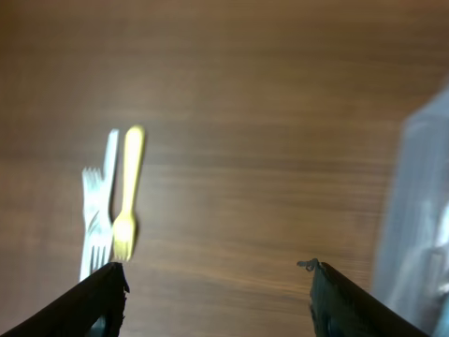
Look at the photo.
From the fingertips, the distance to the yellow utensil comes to 12 inches.
